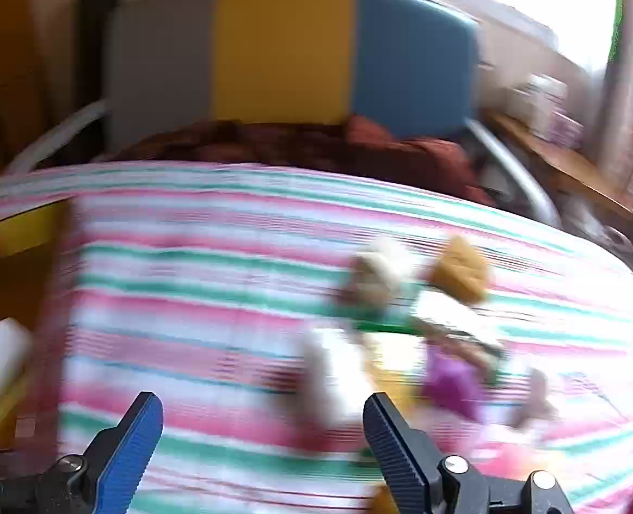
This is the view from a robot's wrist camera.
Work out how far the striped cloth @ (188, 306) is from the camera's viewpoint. Approximately 26.9 cm.
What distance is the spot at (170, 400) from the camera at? Approximately 20.2 cm.
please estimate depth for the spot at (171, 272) Approximately 29.7 cm.
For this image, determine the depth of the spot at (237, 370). Approximately 23.1 cm.
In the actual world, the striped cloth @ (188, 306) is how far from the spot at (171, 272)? Approximately 4.9 cm.
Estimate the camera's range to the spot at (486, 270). Approximately 33.1 cm.
